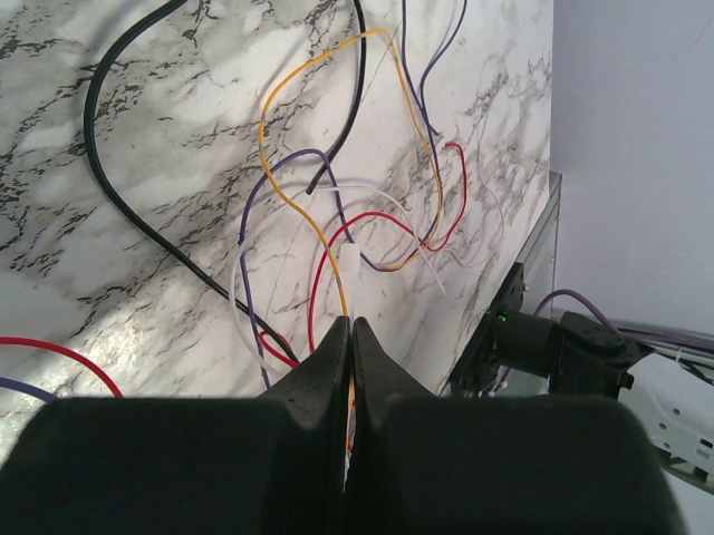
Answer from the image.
Question: Depth-wise, which is further back, pixel [688, 116] or pixel [271, 120]?
Answer: pixel [688, 116]

Question: At what distance from the camera does pixel [326, 308] appear?
Answer: 233 millimetres

Question: Pixel [64, 401] vs pixel [204, 255]: is the first one farther from the camera? Return a boolean.
Answer: false

Question: I'd like the distance from the camera to pixel [350, 256].
Answer: 243 millimetres

Question: Looking at this photo, what's the depth of pixel [152, 192]?
Answer: 143 millimetres

Question: Roughly how far is pixel [271, 120] from pixel [152, 192] in the actual scene?
Answer: 60 millimetres

